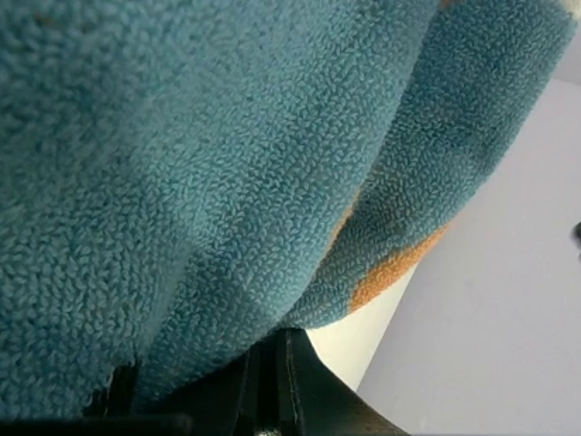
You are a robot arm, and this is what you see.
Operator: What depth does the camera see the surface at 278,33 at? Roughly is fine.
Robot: 8cm
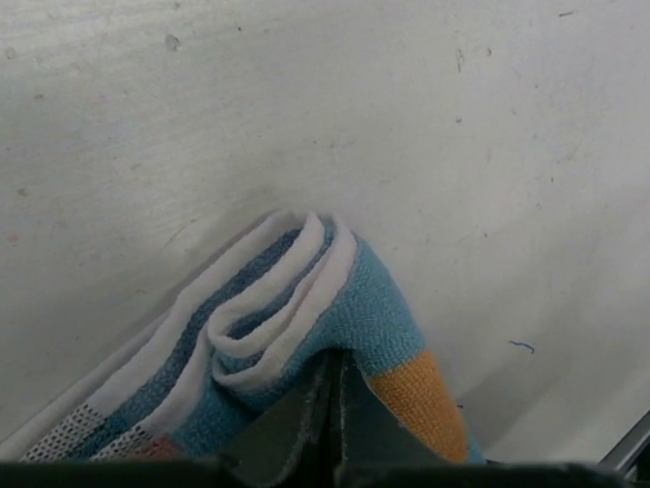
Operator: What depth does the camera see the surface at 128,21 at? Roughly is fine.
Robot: 12cm
